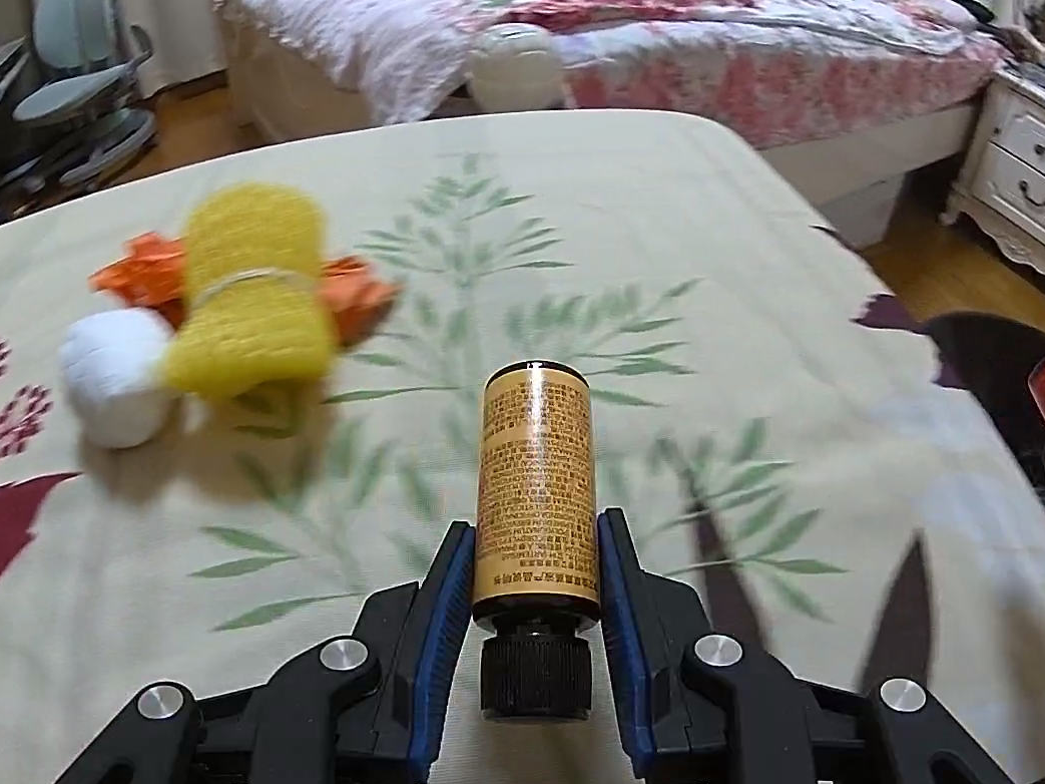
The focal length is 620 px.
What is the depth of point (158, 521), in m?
0.161
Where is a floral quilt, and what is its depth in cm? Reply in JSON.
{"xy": [785, 39], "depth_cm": 75.2}
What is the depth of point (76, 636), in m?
0.132
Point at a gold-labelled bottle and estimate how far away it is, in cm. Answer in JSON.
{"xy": [534, 596], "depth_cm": 9.8}
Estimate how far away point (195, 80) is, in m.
2.234
